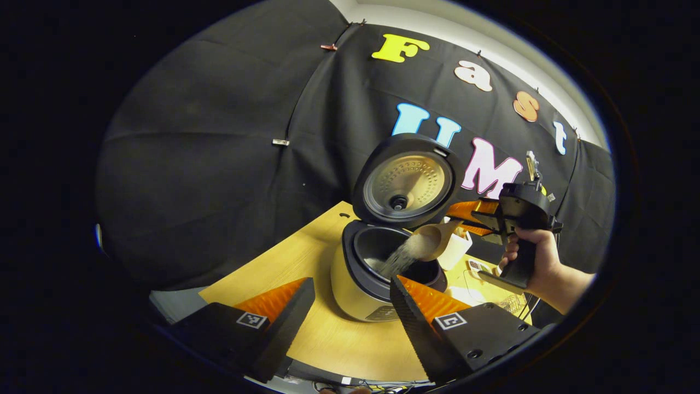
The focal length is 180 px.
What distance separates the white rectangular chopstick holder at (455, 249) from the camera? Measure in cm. 52.8
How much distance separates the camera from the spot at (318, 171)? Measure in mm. 890
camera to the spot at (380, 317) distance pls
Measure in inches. 9.6
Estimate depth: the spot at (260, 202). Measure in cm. 85.9
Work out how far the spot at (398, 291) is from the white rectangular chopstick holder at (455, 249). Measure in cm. 54.5
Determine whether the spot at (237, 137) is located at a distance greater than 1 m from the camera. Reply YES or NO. NO
